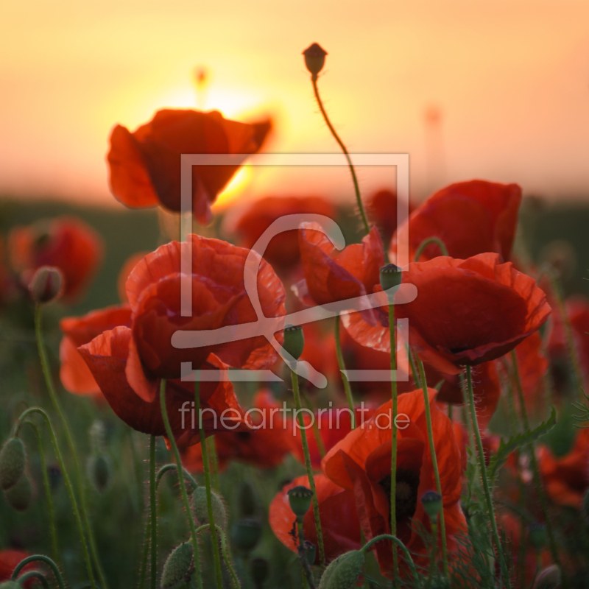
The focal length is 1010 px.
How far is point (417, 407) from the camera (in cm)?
38.0
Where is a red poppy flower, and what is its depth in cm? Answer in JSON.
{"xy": [460, 312], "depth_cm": 37.4}
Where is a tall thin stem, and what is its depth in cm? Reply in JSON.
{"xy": [435, 467], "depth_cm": 35.8}
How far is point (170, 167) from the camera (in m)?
0.50
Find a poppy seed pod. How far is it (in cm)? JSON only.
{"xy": [204, 507], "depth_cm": 38.5}
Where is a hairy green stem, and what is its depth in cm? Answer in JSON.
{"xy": [308, 467], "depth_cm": 37.1}
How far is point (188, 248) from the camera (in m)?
0.38
